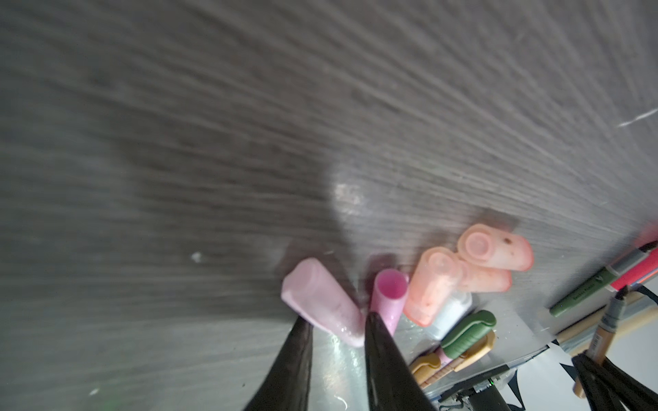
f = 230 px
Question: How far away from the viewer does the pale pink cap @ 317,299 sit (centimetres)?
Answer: It's roughly 7.7 cm from the lens.

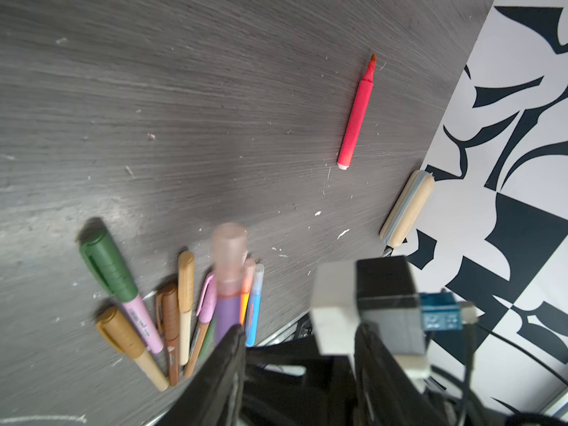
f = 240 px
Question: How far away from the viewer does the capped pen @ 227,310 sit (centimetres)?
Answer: It's roughly 26.1 cm from the lens.

